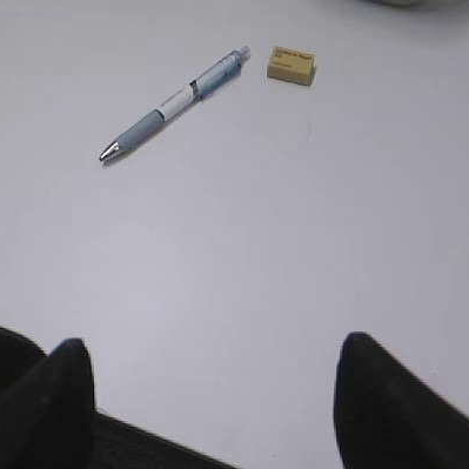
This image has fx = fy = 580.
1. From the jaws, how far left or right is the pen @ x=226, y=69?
Right by 12 millimetres.
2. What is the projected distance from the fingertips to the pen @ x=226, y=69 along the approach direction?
345 millimetres.
